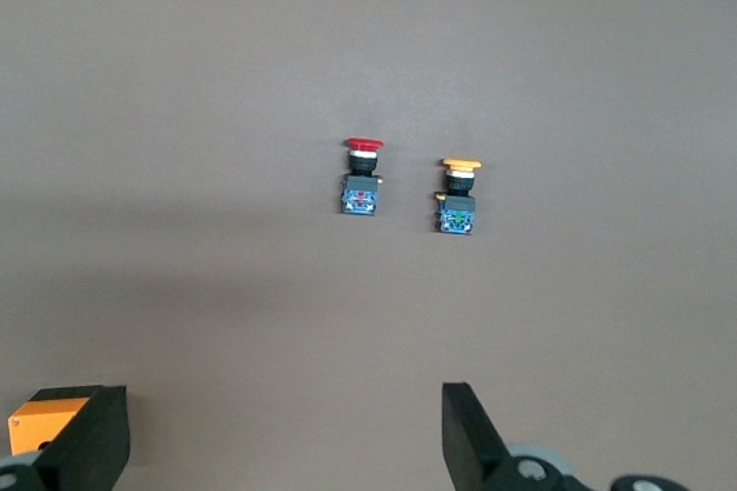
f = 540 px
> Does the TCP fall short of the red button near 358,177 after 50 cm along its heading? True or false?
false
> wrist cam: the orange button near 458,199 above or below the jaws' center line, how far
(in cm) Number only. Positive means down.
-1.5
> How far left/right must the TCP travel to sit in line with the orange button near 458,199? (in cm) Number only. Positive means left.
-15.6
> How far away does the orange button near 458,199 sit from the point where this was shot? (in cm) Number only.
54.7
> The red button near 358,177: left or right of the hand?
right
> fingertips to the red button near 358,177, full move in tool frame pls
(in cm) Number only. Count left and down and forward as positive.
(-5.3, -3.8, 38.1)
